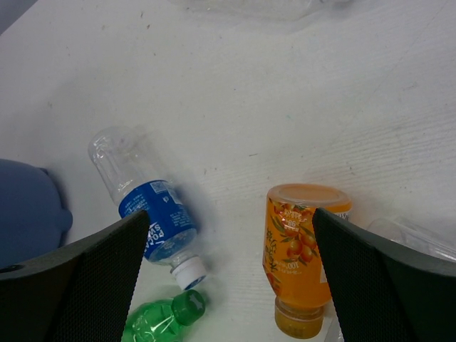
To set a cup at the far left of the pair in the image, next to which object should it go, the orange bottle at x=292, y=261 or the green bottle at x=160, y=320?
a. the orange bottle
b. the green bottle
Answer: b.
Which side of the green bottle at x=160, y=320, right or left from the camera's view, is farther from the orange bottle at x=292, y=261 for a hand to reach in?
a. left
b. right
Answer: a.
